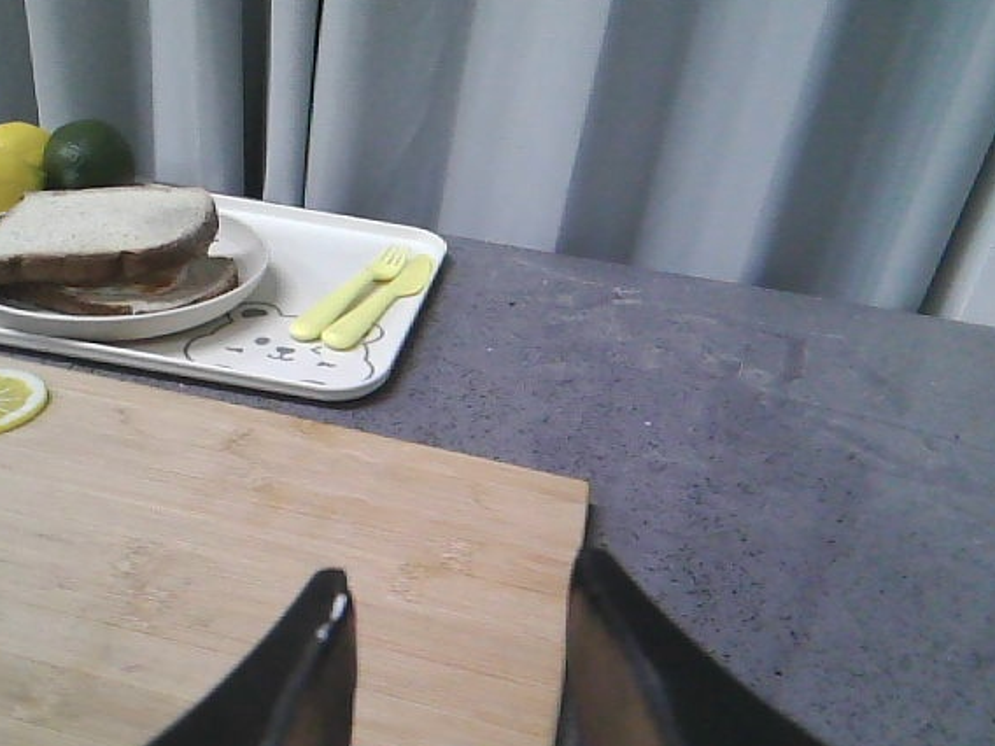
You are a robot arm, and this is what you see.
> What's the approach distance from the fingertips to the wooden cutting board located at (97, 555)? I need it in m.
0.204 metres.
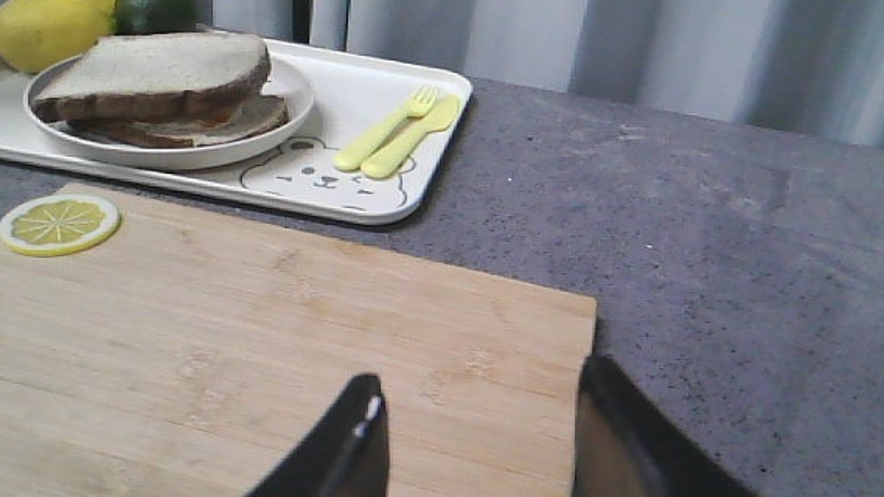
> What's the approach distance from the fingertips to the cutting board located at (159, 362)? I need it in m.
0.205 metres.
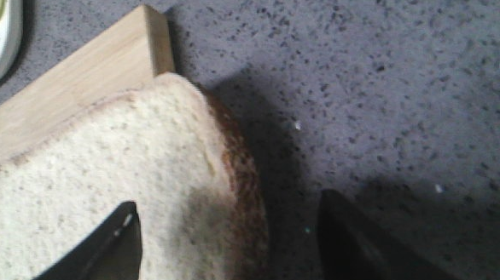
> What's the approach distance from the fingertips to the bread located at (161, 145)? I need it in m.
0.037 metres.
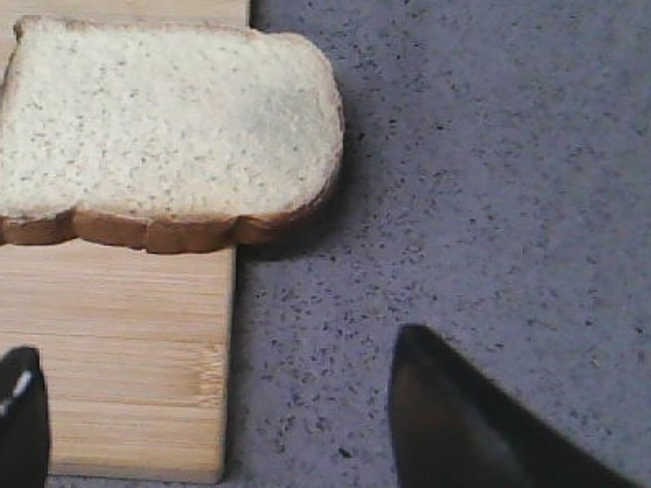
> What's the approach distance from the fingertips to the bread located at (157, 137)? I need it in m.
0.200 metres.
